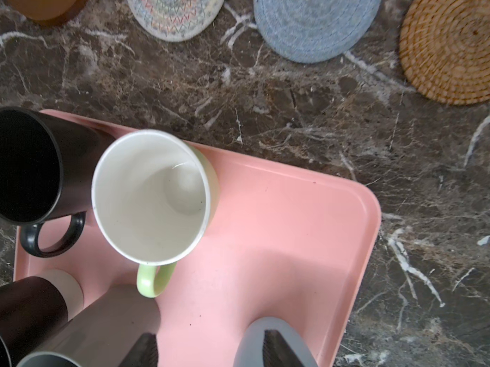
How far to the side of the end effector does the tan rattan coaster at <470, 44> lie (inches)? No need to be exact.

For the tan rattan coaster at <470, 44>: 9 in right.

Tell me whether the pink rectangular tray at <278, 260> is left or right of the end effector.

I'd say right.

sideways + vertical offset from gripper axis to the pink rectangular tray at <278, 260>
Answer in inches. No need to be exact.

To center the pink rectangular tray at <278, 260> on the tool axis, the gripper moves 3 in right and 3 in down.

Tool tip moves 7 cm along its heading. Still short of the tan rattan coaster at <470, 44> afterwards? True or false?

True

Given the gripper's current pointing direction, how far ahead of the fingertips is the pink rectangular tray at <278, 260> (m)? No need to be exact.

Roughly 0.14 m ahead of the tips.

